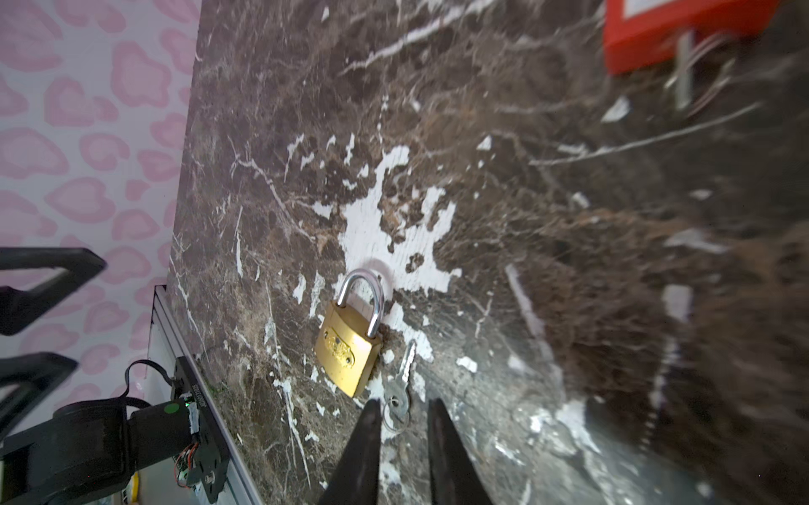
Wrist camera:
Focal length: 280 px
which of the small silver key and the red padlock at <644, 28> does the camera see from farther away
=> Given the small silver key and the red padlock at <644, 28>, the farther one from the lens is the small silver key.
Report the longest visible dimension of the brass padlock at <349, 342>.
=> Lengthwise, the brass padlock at <349, 342> comes in at around 72 mm.
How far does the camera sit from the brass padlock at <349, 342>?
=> From the viewpoint of this photo, the brass padlock at <349, 342> is 176 mm away.
